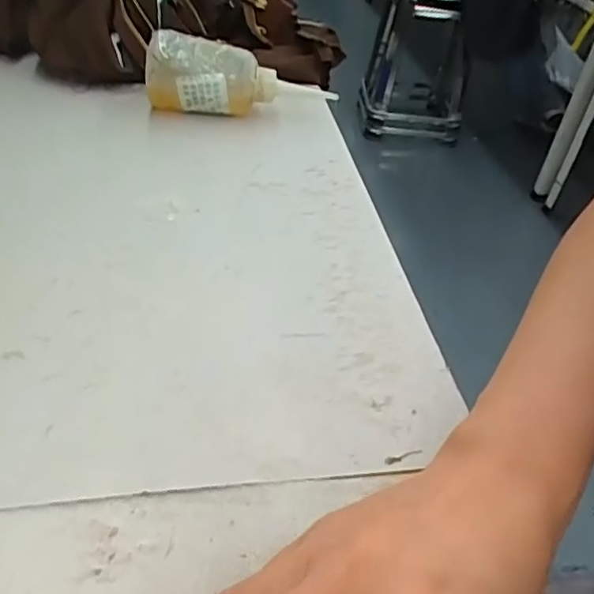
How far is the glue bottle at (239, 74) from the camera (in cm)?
57.1
